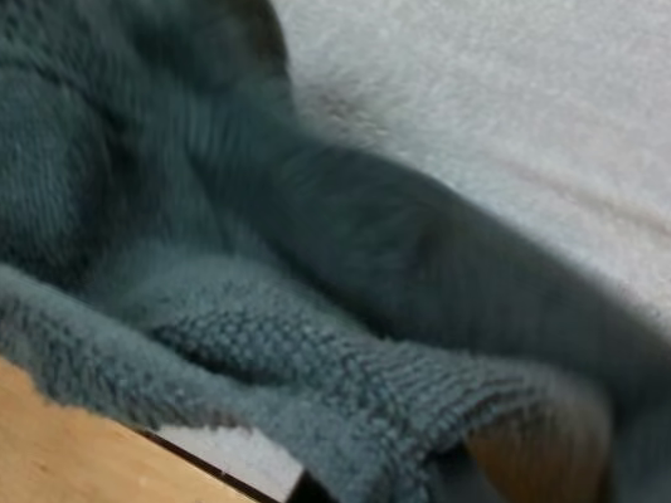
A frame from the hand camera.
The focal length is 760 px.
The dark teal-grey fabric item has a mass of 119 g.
### What's the camera's distance to the point at <350, 35>?
45.6 cm.

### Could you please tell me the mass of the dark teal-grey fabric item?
119 g

### What's the camera depth reading for the point at <15, 467>?
43.3 cm.

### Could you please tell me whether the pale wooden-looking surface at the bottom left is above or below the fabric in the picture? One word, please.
Below

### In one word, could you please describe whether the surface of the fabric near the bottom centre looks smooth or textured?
Textured

### Estimate the camera's range to the spot at <23, 473>.
43.1 cm.

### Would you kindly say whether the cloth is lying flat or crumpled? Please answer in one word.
Crumpled

### Could you work out the distance between the spot at <23, 473> and the point at <496, 174>?
31.1 cm.

